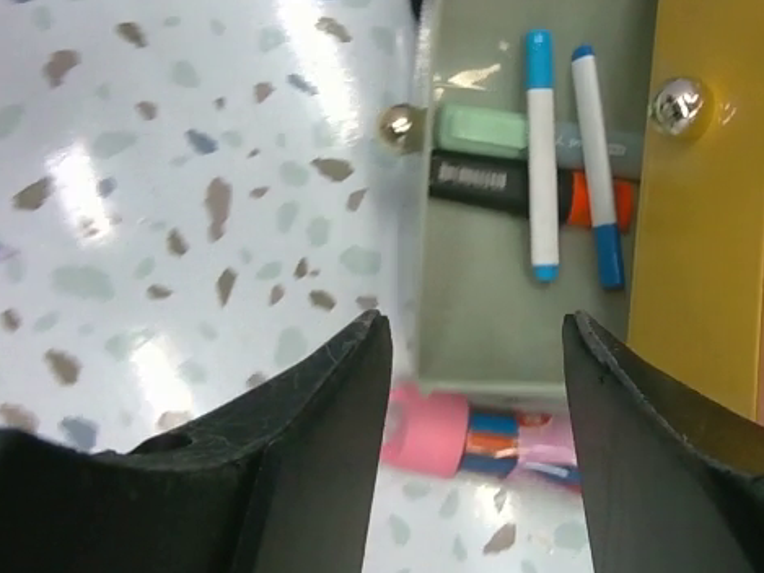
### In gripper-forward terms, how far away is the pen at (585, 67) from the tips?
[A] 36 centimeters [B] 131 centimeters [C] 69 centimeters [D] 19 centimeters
[D] 19 centimeters

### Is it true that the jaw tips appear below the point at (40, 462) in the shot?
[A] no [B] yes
[A] no

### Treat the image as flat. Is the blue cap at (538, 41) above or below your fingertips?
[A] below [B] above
[B] above

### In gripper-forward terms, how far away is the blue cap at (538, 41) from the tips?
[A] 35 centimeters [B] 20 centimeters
[B] 20 centimeters

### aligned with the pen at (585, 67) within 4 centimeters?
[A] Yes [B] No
[B] No

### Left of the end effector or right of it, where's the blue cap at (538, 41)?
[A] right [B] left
[A] right

